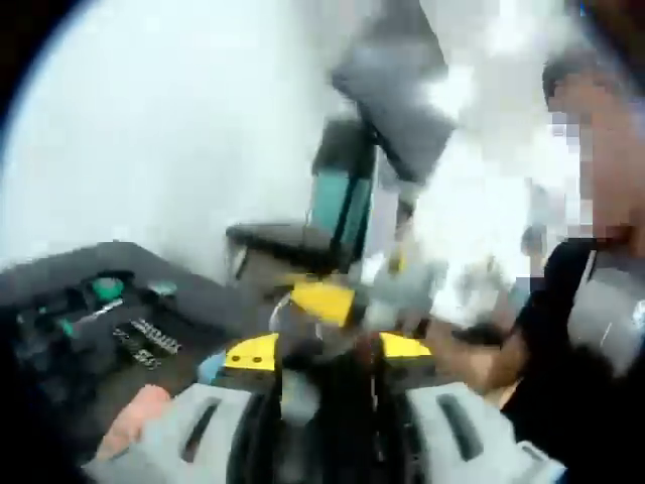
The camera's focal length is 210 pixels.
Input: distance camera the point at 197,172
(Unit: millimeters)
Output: 691 millimeters.
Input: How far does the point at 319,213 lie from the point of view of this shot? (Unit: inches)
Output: Approximately 38.8 inches.
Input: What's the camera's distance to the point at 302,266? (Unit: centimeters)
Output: Around 102.9 centimeters.
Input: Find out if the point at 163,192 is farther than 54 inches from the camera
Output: No.
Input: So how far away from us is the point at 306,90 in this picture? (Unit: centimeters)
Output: Roughly 128.4 centimeters from the viewpoint.
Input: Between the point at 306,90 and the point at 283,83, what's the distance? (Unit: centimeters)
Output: It comes to 37.3 centimeters.
